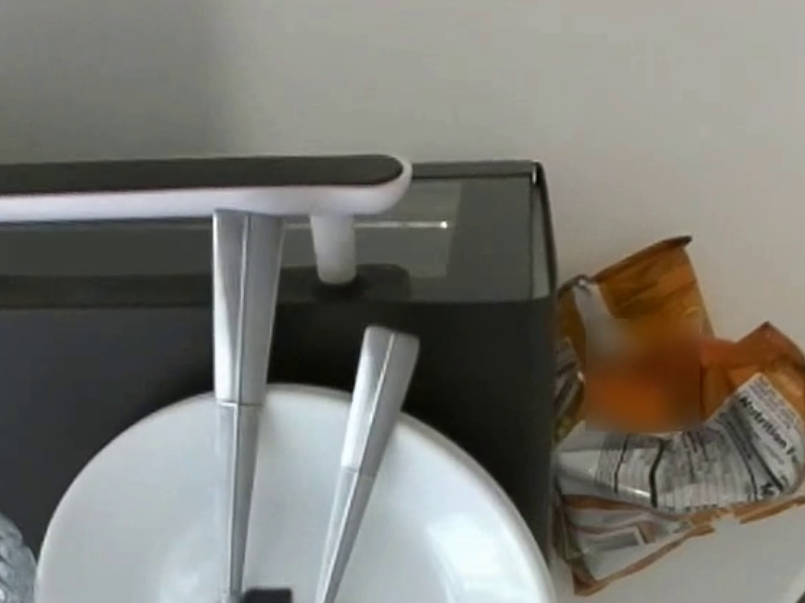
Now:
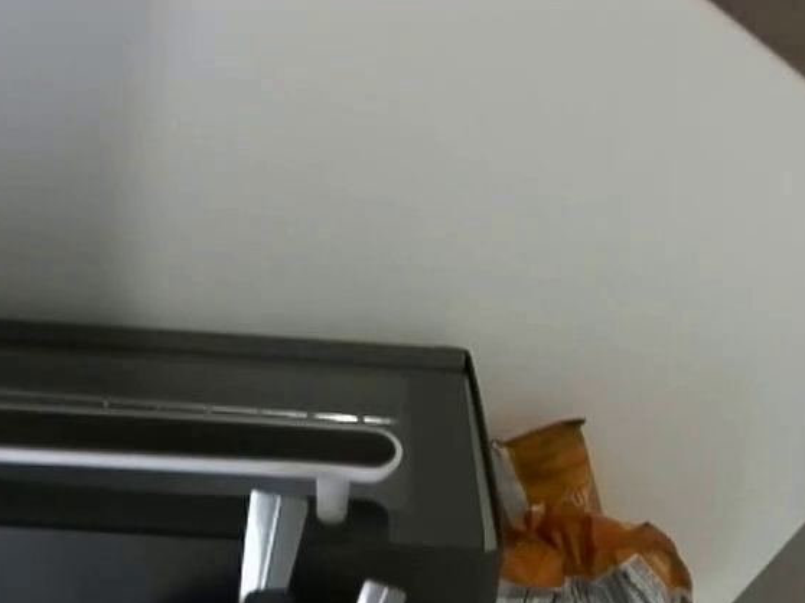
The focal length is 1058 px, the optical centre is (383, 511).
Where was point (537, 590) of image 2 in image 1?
[638, 439]
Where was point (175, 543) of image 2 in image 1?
[149, 316]
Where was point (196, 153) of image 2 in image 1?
out of view
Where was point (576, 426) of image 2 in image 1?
[679, 245]
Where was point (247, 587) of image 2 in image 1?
[225, 348]
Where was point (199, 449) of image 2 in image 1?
[163, 184]
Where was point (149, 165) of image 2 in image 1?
out of view
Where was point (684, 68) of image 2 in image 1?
out of view
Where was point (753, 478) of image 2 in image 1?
out of view
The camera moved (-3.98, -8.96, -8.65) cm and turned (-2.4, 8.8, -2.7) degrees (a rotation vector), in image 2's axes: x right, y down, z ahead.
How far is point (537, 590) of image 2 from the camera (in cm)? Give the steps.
Match in image 1: (638, 439)
Lens distortion: small
With the camera's turn undone = (638, 439) rotated by (2.4, -8.8, 2.7) degrees = (476, 405)
Shift in y = 405 − 590 = -185 px
Pixels from centre = 405 − 511 = -106 px
Depth = (focal length × move down − pixels from centre × move ahead) / shift = (1058 × (-8.96) − (-106) × (-8.65)) / (-185) = (-9479.68 − 916.9) / (-185) = -10396.58 / (-185) = 56.2 cm
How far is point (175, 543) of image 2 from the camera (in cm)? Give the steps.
Match in image 1: (149, 316)
Lens distortion: small
With the camera's turn undone = (149, 316) rotated by (2.4, -8.8, 2.7) degrees = (-21, 244)
Shift in y = 244 − 543 = -299 px
Pixels from centre = 244 − 511 = -267 px
Depth = (focal length × move down − pixels from centre × move ahead) / shift = (1058 × (-8.96) − (-267) × (-8.65)) / (-299) = (-9479.68 − 2309.55) / (-299) = -11789.23 / (-299) = 39.4 cm
